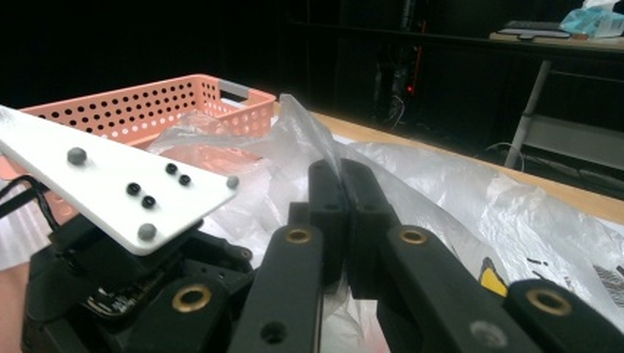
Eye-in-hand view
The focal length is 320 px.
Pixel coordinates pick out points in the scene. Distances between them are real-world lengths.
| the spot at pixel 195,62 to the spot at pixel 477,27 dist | 140.6cm. |
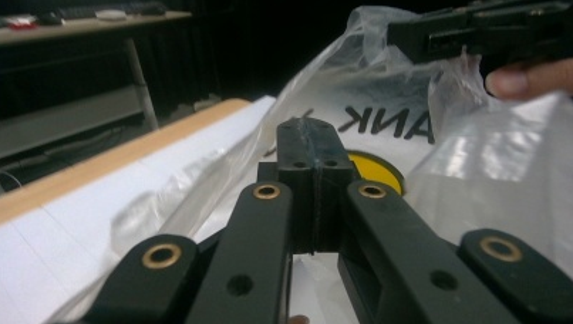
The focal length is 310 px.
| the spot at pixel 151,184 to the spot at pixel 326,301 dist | 25.4cm. |
